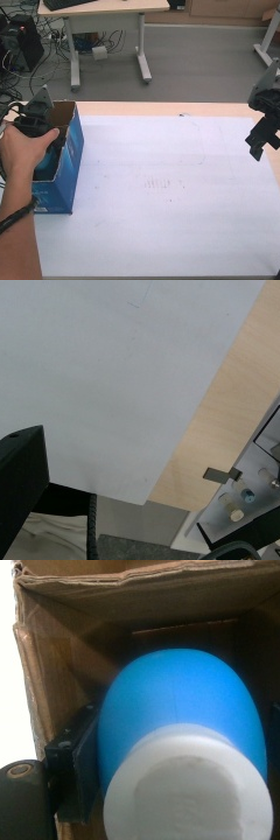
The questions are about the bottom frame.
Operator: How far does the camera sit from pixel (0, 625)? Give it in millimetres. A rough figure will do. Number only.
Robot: 293
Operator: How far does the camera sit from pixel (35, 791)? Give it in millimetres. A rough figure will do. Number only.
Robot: 63
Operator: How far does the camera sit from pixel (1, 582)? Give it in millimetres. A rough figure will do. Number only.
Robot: 288
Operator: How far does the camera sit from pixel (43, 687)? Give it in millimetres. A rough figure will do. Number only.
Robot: 96
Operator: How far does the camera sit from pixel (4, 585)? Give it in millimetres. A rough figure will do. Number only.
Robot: 287
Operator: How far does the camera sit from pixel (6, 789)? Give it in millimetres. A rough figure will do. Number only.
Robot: 64
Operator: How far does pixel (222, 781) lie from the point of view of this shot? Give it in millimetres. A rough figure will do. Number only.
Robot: 56
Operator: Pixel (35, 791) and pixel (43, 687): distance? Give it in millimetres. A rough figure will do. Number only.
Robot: 44
